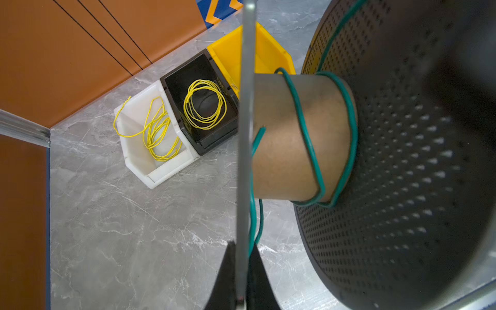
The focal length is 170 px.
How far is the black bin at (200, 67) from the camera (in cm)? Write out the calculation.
Physical size ≈ 18.6 cm
Edges: (179, 66), (226, 139)
Apparent size = √((226 − 179)² + (139 − 66)²) = 87 px
Depth = focal length × physical size ÷ apparent size = 170 × 18.6 ÷ 87 = 36.3 cm
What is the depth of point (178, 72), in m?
0.383
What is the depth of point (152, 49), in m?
0.526
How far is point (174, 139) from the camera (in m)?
0.413
